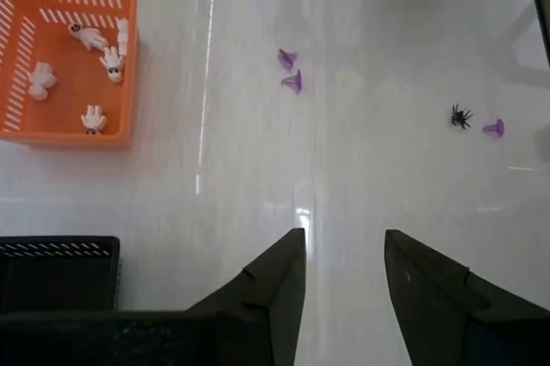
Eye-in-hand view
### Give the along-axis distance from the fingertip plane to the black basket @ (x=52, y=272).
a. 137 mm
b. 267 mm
a. 137 mm

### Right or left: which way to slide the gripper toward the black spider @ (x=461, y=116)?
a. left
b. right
b. right

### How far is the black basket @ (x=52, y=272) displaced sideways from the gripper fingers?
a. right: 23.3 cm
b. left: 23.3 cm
b. left: 23.3 cm

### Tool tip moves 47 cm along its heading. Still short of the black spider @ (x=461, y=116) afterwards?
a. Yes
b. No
b. No

